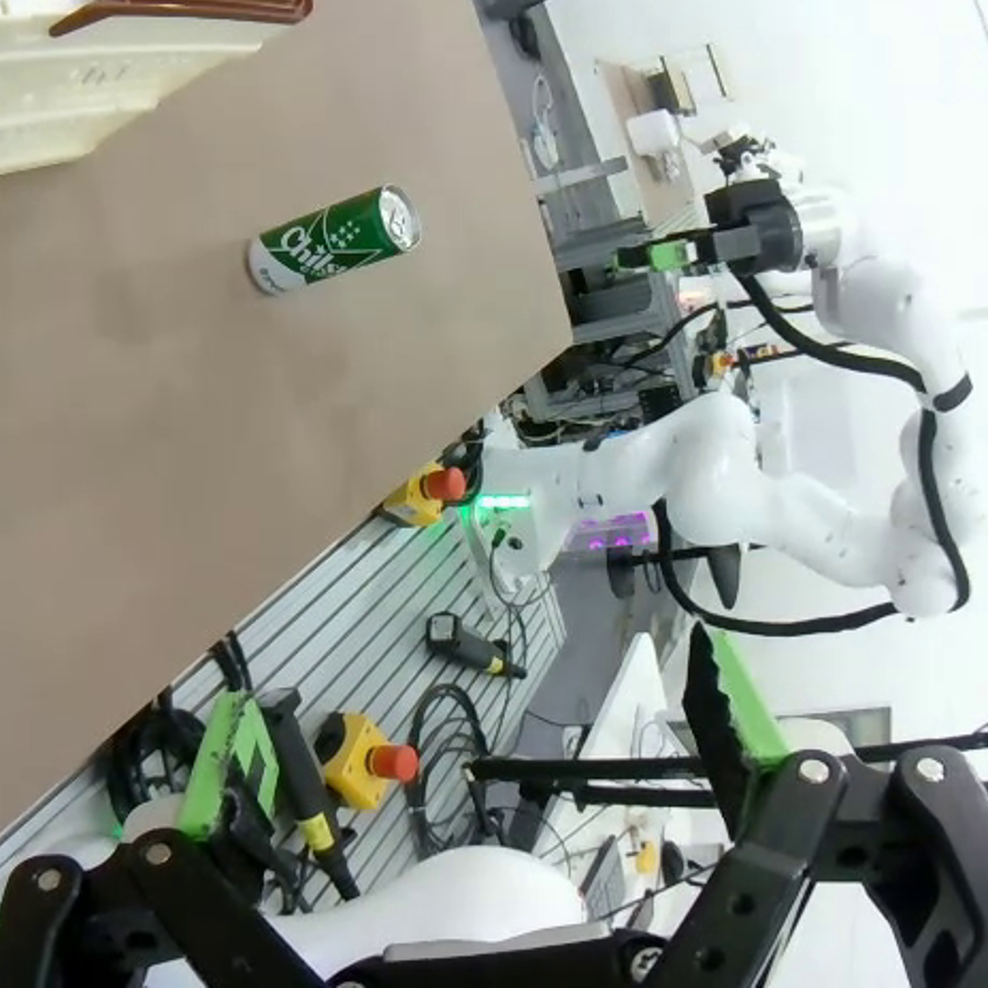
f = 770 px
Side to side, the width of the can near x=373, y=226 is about 4.9 cm.
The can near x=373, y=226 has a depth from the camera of 52.0 cm.
